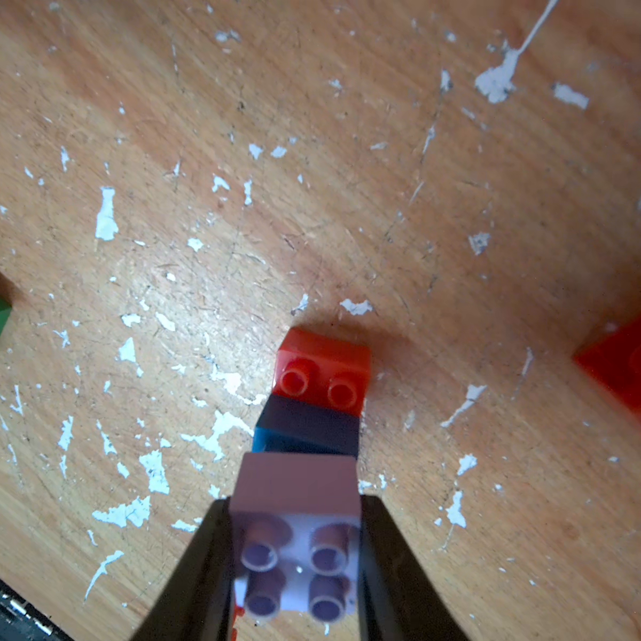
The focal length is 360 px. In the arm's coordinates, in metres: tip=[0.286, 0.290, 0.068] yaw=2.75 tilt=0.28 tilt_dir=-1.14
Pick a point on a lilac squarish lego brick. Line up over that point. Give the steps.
Lilac squarish lego brick: pixel (297, 555)
Spot straight below the gripper: (299, 518)
Error right in the image ≈ 0.002 m
Error up in the image ≈ -0.004 m
Image right, in the arm's axes = (cos(yaw), sin(yaw)) = (cos(2.75), sin(2.75)) = (-0.924, 0.382)
Image up, in the arm's axes = (-sin(yaw), cos(yaw)) = (-0.382, -0.924)
Move = error right * image right + error up * image up = 0.002 * (-0.924, 0.382) + (-0.004) * (-0.382, -0.924) = (0.000, 0.004) m
Target = tip + move = (0.286, 0.290) + (0.000, 0.004) = (0.286, 0.294) m
Length of the move = sqrt(0.000^2 + 0.004^2) = 0.004 m
Lined up already (within 0.02 m)? 0.004 < 0.02, so yes
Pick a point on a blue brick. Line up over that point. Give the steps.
Blue brick: pixel (305, 430)
Spot straight below the gripper: (299, 518)
Error right in the image ≈ -0.002 m
Error up in the image ≈ 0.011 m
Image right, in the arm's axes = (cos(yaw), sin(yaw)) = (cos(2.75), sin(2.75)) = (-0.924, 0.382)
Image up, in the arm's axes = (-sin(yaw), cos(yaw)) = (-0.382, -0.924)
Move = error right * image right + error up * image up = -0.002 * (-0.924, 0.382) + 0.011 * (-0.382, -0.924) = (-0.002, -0.011) m
Target = tip + move = (0.286, 0.290) + (-0.002, -0.011) = (0.284, 0.279) m
Length of the move = sqrt((-0.002)^2 + (-0.011)^2) = 0.011 m
Lined up already (within 0.02 m)? 0.011 < 0.02, so yes
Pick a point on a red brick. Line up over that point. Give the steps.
Red brick: pixel (322, 369)
Spot straight below the gripper: (299, 518)
Error right in the image ≈ 0.001 m
Error up in the image ≈ 0.024 m
Image right, in the arm's axes = (cos(yaw), sin(yaw)) = (cos(2.75), sin(2.75)) = (-0.924, 0.382)
Image up, in the arm's axes = (-sin(yaw), cos(yaw)) = (-0.382, -0.924)
Move = error right * image right + error up * image up = 0.001 * (-0.924, 0.382) + 0.024 * (-0.382, -0.924) = (-0.010, -0.022) m
Target = tip + move = (0.286, 0.290) + (-0.010, -0.022) = (0.276, 0.268) m
Length of the move = sqrt((-0.010)^2 + (-0.022)^2) = 0.024 m
Lined up already (within 0.02 m)? 0.024 >= 0.02, so no
